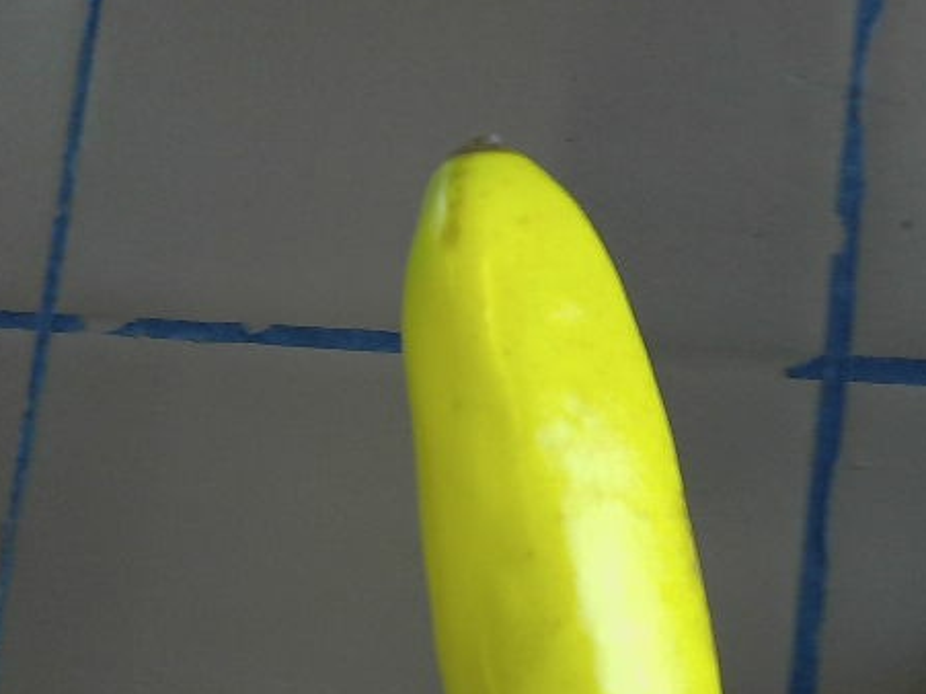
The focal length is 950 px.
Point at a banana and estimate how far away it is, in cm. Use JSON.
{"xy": [567, 604], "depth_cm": 12.7}
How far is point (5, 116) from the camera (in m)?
0.530
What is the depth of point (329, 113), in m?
0.460
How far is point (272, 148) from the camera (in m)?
0.468
